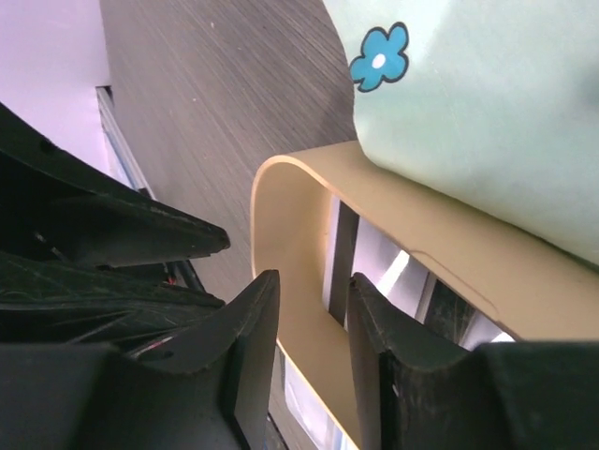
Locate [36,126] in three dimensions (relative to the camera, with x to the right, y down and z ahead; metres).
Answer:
(-0.402, -0.151, 0.638)

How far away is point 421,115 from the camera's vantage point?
126 mm

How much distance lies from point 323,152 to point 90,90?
625mm

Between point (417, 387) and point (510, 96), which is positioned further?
point (510, 96)

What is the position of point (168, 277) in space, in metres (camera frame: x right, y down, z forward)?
(-0.161, 0.065, 0.510)

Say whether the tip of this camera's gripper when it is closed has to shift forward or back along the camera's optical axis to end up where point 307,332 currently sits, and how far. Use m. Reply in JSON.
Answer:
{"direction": "forward", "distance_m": 0.042}

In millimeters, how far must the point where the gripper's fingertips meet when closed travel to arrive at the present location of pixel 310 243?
39

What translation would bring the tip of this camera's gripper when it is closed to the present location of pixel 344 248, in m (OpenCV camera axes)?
(0.015, -0.010, 0.025)

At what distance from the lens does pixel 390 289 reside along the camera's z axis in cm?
15.5

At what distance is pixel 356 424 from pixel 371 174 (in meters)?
0.101

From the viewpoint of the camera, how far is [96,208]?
16.2 cm

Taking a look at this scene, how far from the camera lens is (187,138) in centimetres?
35.2

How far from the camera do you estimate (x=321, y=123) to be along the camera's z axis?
18.6 centimetres

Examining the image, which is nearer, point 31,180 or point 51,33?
point 31,180

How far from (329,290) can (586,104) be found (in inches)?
5.06

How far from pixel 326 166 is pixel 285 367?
0.669ft

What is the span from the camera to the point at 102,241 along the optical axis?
0.176 meters

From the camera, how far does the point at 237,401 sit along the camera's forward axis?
0.072 metres

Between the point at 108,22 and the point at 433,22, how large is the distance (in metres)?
0.471

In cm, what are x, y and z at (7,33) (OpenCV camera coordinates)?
(-36.7, -24.1, 52.6)

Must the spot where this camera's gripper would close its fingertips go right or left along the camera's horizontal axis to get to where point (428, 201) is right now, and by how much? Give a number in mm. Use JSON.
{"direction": "right", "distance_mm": 33}

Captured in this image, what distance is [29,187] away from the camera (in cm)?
15.2

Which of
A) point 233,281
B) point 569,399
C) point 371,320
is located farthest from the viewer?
point 233,281

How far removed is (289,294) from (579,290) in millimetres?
126

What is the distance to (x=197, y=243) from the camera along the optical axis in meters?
0.184

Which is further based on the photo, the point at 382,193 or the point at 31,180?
the point at 31,180

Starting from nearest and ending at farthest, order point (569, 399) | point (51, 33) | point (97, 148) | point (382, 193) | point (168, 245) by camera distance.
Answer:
point (569, 399) < point (382, 193) < point (168, 245) < point (51, 33) < point (97, 148)
